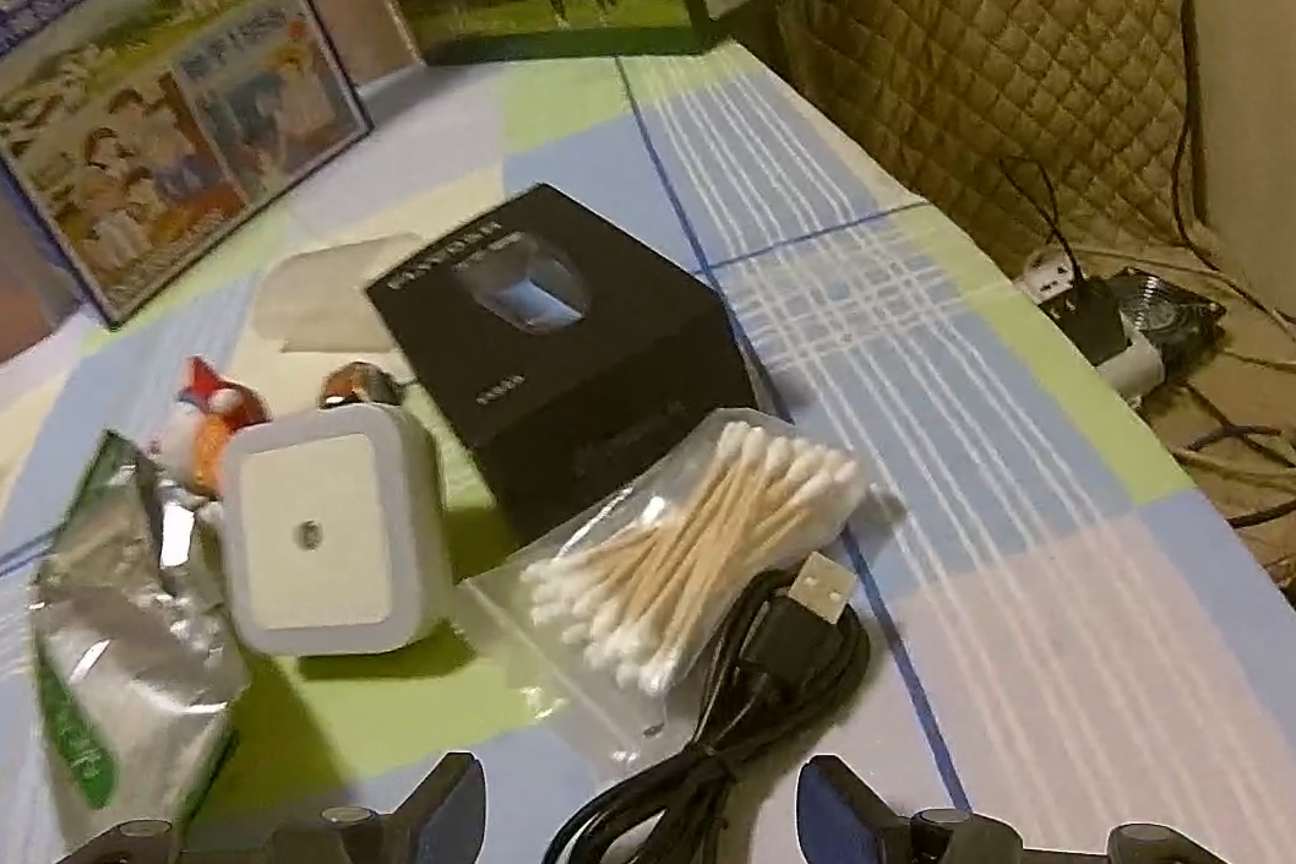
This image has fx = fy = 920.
For a two-finger grasp, how wide is the black box near (562,347)? Answer: approximately 7.8 cm
What's the camera's distance to the black box near (562,347)? Answer: approximately 24.3 cm
